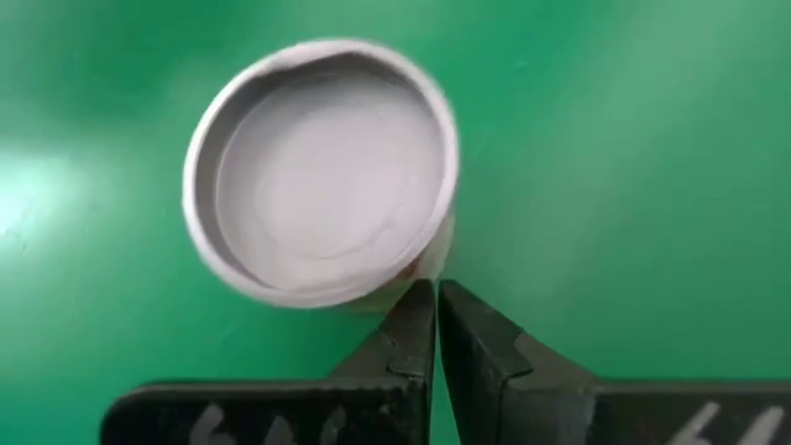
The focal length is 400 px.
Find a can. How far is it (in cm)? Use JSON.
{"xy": [323, 160], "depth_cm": 9.9}
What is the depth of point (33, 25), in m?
0.184
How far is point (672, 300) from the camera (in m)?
0.128
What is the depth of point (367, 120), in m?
0.099
